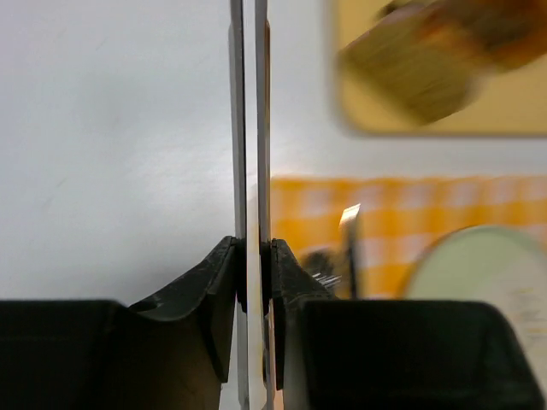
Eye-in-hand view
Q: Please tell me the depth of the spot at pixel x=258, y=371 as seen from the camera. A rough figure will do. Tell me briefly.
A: 29 centimetres or so.
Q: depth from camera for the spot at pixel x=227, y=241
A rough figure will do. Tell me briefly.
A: Roughly 14 centimetres from the viewpoint.
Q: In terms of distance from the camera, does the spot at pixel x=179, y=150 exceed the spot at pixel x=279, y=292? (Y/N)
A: Y
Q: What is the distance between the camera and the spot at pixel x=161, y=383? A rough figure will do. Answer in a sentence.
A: The camera is 5 centimetres from the spot at pixel x=161, y=383.
